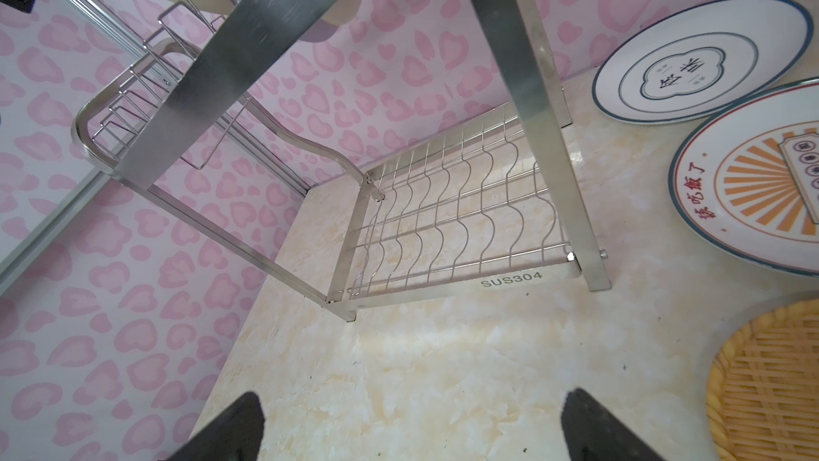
- The white dark-rimmed plate located at (757, 174) stays put; to reach it, must the dish rack located at (459, 221) move farther from the camera or closer to it?
= closer
- With the white dark-rimmed plate located at (757, 174) held fixed, is a leftward move what the gripper needs to line up with it?
= No.
- Is the dish rack located at (459, 221) positioned on the left of my jaws?
= No.
